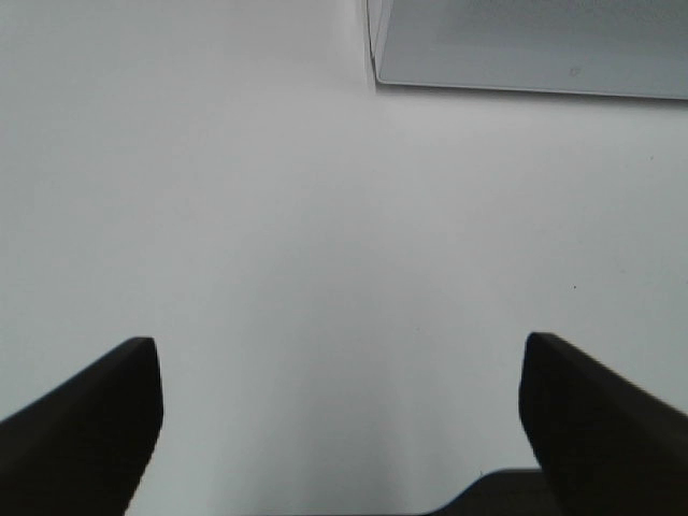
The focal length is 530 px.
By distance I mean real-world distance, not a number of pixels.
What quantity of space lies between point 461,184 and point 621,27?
0.168 meters

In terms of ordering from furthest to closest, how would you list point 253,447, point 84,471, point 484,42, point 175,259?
point 484,42 → point 175,259 → point 253,447 → point 84,471

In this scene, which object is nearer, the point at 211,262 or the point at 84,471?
the point at 84,471

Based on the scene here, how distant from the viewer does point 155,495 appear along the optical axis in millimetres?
288

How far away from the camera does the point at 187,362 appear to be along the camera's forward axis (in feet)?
1.069

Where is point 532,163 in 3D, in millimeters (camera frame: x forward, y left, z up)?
(432, -155, 58)

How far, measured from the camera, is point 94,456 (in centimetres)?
8.4

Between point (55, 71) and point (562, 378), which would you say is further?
point (55, 71)

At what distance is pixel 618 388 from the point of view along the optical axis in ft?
0.303

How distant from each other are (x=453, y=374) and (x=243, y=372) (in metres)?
0.131

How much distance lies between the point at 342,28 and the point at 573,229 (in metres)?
0.277

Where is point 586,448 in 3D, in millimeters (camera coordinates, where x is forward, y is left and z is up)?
(90, -41, -36)

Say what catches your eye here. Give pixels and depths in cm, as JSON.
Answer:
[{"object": "microwave", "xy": [528, 43], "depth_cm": 41.7}]

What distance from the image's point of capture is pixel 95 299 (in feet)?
1.122

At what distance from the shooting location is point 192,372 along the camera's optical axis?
1.060 ft

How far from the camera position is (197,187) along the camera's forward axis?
1.293ft

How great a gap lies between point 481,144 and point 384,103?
0.089m

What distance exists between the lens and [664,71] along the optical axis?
44.5 centimetres
